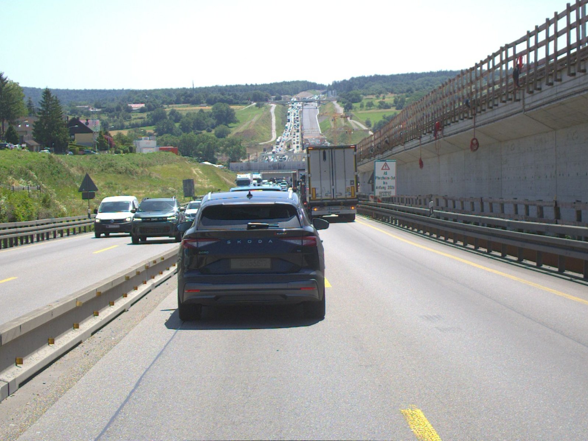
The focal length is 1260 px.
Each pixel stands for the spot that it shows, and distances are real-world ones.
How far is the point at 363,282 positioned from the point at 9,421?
1385 centimetres

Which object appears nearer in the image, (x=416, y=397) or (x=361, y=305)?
(x=416, y=397)

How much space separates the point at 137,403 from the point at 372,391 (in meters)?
1.84

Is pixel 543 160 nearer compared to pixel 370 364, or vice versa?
pixel 370 364

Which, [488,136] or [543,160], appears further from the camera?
[488,136]

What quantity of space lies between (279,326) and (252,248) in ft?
3.60

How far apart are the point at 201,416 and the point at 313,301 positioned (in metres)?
5.77

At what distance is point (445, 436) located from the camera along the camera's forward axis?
810cm

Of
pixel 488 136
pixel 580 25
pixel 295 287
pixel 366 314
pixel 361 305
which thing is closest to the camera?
pixel 295 287

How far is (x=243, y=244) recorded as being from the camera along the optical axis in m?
14.5

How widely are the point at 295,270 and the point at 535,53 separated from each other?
84.9 feet

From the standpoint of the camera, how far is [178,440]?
8005 millimetres

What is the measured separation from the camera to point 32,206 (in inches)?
2230

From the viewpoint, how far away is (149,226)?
153 ft

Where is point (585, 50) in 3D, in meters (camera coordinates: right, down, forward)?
(7.42, -4.31, 32.18)

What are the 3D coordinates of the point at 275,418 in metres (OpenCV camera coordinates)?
(-0.13, 1.38, 8.84)

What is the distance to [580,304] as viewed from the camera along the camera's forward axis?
17542mm

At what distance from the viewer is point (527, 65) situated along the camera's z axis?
39.8 m

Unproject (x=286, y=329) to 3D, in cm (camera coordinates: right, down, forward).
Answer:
(-9, 126, 1469)

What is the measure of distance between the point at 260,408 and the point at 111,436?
1.24 metres

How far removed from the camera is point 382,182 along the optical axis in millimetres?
70452

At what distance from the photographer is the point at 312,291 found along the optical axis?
567 inches

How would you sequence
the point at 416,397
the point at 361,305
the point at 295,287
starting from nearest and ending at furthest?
the point at 416,397 < the point at 295,287 < the point at 361,305
